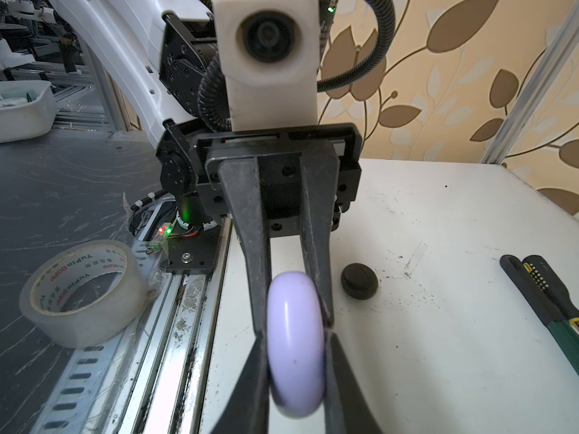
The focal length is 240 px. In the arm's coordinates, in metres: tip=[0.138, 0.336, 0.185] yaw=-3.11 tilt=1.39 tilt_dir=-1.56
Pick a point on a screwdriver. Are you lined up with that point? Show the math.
Screwdriver: at (536, 266)
Where the gripper would land if it went straight down: (294, 350)
Offset right in the image ≈ 0.370 m
Offset up in the image ≈ 0.197 m
Image right, in the arm's axes = (cos(yaw), sin(yaw)) = (cos(-3.11), sin(-3.11)) = (-1.000, -0.032)
Image up, in the arm's axes = (-sin(yaw), cos(yaw)) = (0.032, -1.000)
Move = offset right × image right + offset up × image up = 0.370 × (-1.000, -0.032) + 0.197 × (0.032, -1.000) = (-0.364, -0.209) m
New position = tip + move = (0.138, 0.336) + (-0.364, -0.209) = (-0.226, 0.127) m
Length of the move = √((-0.364)² + (-0.209)²) = 0.420 m
Lined up (within 0.02 m)? 0.420 ≥ 0.02, so no
